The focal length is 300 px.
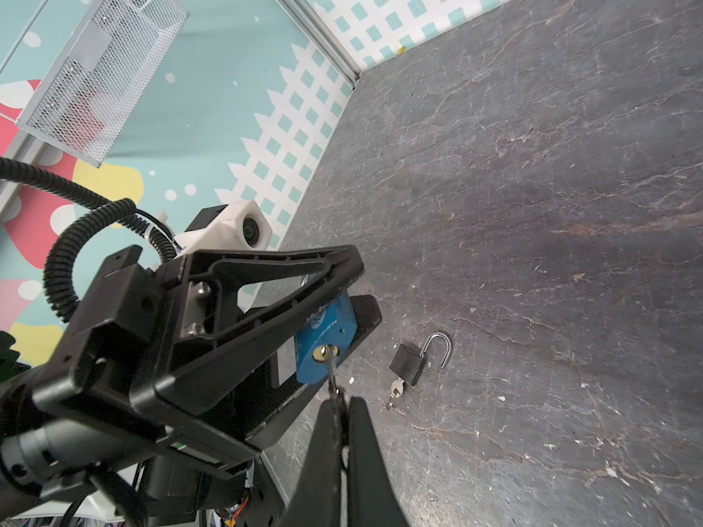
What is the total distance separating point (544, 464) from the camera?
0.220 meters

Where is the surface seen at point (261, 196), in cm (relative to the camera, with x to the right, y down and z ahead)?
(-21.3, -14.7, 68.1)

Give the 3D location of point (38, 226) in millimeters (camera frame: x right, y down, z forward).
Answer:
(-511, -57, 466)

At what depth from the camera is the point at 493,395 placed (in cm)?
25.8

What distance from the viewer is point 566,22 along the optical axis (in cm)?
34.5

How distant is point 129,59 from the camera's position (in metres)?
0.388

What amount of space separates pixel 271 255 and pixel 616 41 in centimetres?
39.9

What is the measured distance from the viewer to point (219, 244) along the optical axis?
182 mm

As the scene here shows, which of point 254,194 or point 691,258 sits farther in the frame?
point 254,194

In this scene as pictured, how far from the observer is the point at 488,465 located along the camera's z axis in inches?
9.55

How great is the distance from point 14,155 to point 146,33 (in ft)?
0.865

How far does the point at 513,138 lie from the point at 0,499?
0.447 meters

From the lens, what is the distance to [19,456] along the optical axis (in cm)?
11.5

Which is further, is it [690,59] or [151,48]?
[151,48]

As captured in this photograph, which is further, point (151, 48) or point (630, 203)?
point (151, 48)

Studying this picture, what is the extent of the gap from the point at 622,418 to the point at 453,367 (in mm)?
119

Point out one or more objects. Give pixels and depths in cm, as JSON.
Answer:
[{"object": "table", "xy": [570, 229], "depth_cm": 26.3}, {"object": "key", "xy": [331, 365], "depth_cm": 13.2}, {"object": "blue lock", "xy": [324, 337], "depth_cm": 12.9}]

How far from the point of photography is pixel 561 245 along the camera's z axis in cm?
26.3
